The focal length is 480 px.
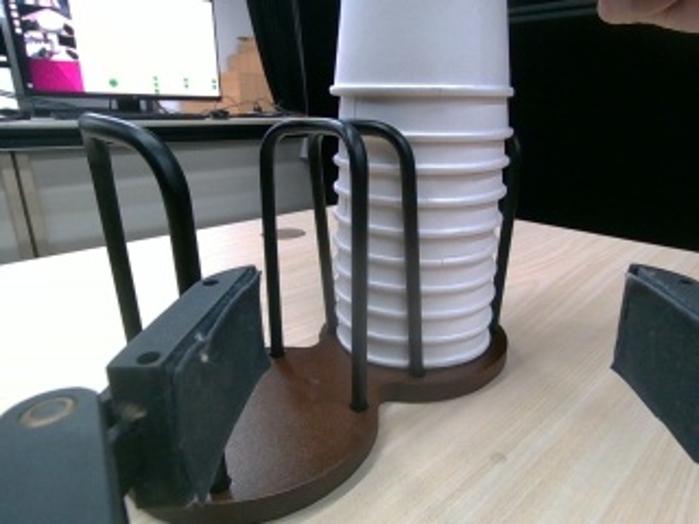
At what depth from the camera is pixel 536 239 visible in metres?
0.489

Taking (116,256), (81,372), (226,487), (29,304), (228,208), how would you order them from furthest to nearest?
1. (228,208)
2. (29,304)
3. (81,372)
4. (116,256)
5. (226,487)

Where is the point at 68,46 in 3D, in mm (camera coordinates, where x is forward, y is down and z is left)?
(1488, -642, 831)

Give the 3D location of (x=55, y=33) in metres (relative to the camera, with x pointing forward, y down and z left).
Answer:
(1.460, -0.666, 0.852)

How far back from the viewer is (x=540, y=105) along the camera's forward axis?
0.723 meters

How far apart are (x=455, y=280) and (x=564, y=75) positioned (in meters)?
0.610

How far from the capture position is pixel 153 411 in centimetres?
6.6

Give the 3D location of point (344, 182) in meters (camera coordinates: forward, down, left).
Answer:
(0.227, -0.038, 0.002)

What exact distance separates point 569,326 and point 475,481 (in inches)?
6.24

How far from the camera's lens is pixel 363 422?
0.196 metres

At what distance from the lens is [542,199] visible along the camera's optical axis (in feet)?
2.494

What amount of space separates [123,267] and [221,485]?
3.49 inches

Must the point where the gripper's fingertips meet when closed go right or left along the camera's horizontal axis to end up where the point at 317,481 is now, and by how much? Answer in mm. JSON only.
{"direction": "left", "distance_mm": 31}

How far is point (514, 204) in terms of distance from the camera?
0.804ft

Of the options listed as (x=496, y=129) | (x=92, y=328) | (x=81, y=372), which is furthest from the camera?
(x=92, y=328)

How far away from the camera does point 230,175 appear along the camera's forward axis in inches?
62.82

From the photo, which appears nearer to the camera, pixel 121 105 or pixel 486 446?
pixel 486 446

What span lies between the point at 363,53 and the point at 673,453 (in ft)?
0.702

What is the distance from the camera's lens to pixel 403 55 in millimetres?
194

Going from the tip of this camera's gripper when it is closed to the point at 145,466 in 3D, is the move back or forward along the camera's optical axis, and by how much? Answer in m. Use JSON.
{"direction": "back", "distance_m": 0.043}

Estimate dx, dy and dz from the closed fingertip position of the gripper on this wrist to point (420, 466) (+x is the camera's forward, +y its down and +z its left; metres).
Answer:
(0.074, 0.074, -0.008)

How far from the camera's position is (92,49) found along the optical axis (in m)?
1.529

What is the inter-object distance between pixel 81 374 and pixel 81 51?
5.187 ft

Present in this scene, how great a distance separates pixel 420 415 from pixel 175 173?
150mm

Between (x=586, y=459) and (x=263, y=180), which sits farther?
(x=263, y=180)

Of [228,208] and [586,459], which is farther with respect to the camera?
[228,208]

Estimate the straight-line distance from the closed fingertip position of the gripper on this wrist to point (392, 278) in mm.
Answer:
108
